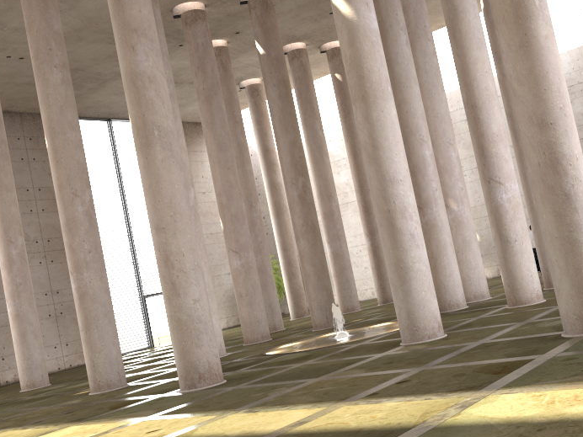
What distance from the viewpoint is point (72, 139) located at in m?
17.4

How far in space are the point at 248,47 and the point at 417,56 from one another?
9099mm

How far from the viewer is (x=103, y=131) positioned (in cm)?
3411

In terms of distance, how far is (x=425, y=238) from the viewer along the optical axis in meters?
19.2

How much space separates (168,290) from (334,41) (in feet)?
60.7

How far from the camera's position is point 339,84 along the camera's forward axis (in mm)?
29344

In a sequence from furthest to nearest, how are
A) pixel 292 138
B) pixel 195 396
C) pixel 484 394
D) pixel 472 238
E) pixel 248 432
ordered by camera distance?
pixel 292 138 > pixel 472 238 > pixel 195 396 > pixel 248 432 > pixel 484 394

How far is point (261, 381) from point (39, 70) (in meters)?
9.44

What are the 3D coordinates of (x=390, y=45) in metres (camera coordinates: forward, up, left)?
(19.46, 4.55, -2.60)

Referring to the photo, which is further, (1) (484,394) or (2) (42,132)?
(2) (42,132)

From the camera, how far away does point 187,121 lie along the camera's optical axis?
3787 cm

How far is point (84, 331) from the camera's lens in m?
17.0

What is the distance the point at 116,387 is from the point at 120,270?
16.9m

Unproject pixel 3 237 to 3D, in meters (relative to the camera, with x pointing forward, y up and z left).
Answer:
(23.01, -0.55, 8.58)

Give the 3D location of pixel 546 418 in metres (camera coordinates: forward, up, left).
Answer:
(6.03, -1.65, -2.10)

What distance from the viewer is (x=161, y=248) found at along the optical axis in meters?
13.7

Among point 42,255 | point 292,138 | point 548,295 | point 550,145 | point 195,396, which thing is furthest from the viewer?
point 42,255

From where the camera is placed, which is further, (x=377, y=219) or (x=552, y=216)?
(x=377, y=219)

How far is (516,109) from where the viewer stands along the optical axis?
34.7 feet

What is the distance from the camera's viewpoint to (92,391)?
17.0m

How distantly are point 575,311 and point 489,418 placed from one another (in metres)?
4.24

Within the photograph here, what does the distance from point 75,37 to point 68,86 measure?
7.19m

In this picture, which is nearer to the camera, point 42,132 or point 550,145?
point 550,145
